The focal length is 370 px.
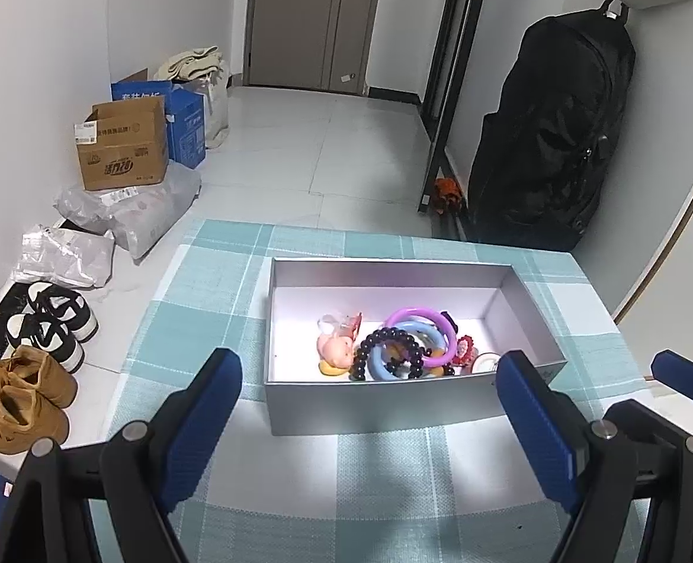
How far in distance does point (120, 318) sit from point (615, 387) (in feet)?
3.037

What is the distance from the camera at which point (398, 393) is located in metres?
0.187

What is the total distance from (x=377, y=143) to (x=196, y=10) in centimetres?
120.1

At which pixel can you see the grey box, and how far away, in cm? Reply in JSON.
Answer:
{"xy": [385, 409], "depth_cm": 19.8}

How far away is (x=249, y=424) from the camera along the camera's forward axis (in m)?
0.214

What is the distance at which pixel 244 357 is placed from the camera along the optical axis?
0.252 m

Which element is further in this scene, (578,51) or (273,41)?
(273,41)

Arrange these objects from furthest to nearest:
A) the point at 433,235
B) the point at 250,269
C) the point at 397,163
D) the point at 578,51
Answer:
the point at 397,163, the point at 433,235, the point at 578,51, the point at 250,269

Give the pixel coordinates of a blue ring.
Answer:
[385,362]

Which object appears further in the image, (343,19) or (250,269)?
(343,19)

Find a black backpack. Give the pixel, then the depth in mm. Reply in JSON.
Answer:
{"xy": [551, 125], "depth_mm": 425}

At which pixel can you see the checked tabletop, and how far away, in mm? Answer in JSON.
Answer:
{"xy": [397, 510], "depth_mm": 182}

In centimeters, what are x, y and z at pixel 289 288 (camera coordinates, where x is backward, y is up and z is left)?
(-25.6, -0.5, 4.0)

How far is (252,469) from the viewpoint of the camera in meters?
0.192

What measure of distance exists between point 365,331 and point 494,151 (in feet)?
1.536

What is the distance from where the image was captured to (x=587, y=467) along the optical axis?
0.060m

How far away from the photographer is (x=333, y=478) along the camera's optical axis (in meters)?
0.195

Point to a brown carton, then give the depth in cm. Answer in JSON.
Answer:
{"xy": [122, 154], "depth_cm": 84.9}

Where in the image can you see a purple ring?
(421, 326)

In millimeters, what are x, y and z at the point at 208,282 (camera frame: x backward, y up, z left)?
(-298, -1, 118)

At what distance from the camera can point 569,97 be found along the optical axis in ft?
1.274

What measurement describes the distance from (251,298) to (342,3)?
2346 mm

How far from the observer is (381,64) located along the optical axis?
211.5 cm
